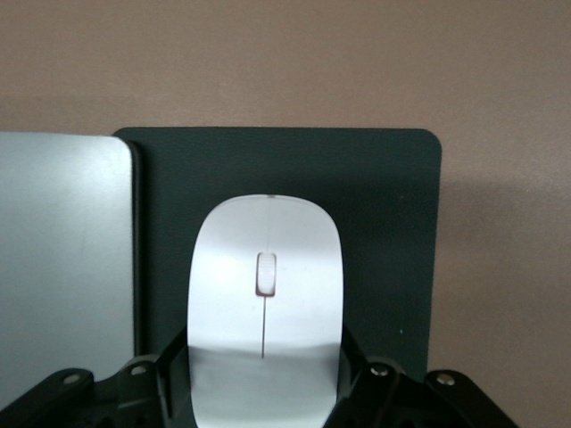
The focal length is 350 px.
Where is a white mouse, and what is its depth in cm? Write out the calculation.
Pixel: (266, 285)
Endpoints: (188, 311), (342, 311)
Apparent size = 342 - 188 = 154 px
Actual size ≈ 5.3 cm
Distance from the camera = focal length × actual size / apparent size = 350 × 5.3 / 154 = 12.0 cm
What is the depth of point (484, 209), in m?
0.173
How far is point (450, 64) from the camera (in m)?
0.167
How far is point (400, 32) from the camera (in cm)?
16.6
